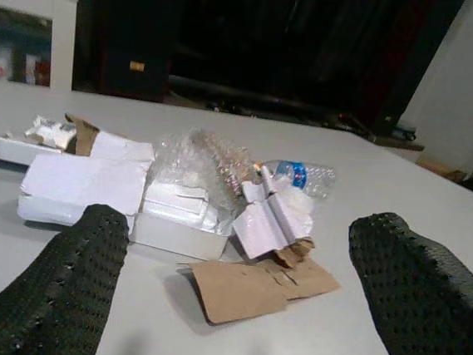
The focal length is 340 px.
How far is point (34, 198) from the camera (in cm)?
27.3
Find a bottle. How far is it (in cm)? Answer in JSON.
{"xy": [313, 178], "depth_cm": 50.6}
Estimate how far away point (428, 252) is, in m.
0.073
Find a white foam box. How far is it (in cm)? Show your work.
Position in the image: (155, 232)
Opposite edges: (134, 229), (224, 245)
Span in pixels = √((224 - 134)² + (245 - 229)²) = 91 px
Real span ≈ 8.2 cm
Distance from the camera = focal length × real span / span in pixels = 340 × 8.2 / 91 = 30.6 cm
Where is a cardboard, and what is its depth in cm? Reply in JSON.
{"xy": [238, 291], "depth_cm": 27.3}
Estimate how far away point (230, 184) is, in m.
0.351
